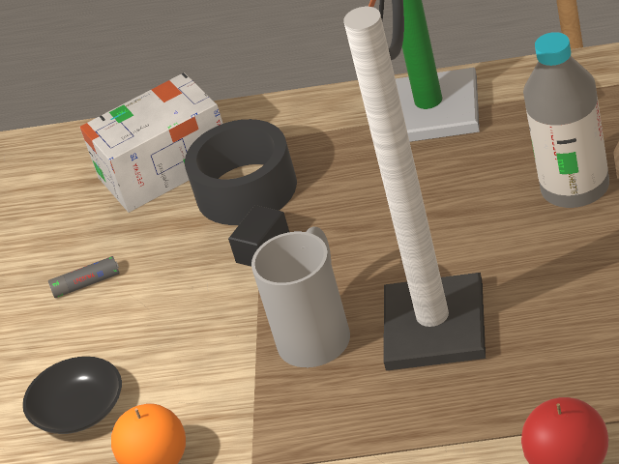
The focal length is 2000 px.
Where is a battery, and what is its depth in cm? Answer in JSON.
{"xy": [83, 276], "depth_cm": 186.4}
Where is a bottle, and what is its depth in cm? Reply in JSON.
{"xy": [565, 126], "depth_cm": 175.0}
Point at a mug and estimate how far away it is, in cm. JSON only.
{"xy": [302, 298], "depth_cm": 167.9}
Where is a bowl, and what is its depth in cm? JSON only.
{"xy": [73, 394], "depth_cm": 176.7}
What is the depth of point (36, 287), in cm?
189.1
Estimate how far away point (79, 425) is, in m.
1.736
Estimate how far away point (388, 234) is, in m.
1.840
